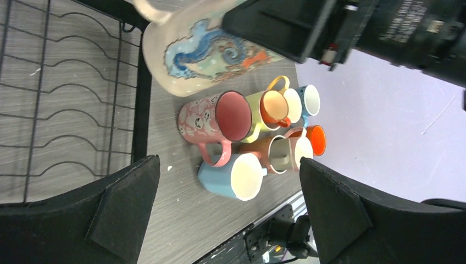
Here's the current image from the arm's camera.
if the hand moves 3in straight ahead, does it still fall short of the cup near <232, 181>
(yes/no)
yes
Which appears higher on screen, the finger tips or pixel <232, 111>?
pixel <232, 111>
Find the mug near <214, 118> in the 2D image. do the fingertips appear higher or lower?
lower
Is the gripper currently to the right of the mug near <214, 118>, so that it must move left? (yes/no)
yes
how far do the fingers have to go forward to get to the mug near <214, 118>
around 17cm
